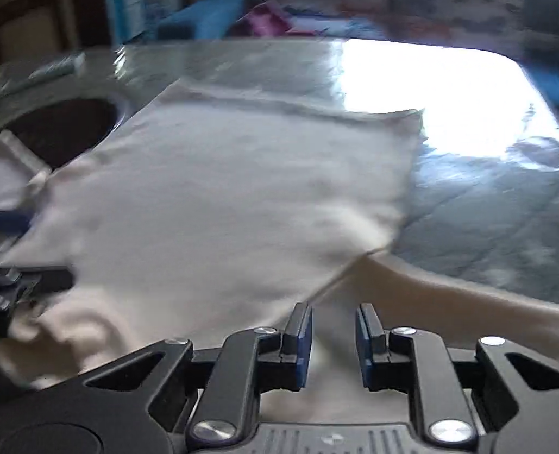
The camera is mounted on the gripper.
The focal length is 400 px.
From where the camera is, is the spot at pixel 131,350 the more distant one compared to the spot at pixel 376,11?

No

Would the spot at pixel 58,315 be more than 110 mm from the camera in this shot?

Yes

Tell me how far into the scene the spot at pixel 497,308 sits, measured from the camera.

188 mm

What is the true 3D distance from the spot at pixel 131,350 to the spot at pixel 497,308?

191 mm

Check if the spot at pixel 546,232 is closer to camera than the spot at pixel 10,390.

No

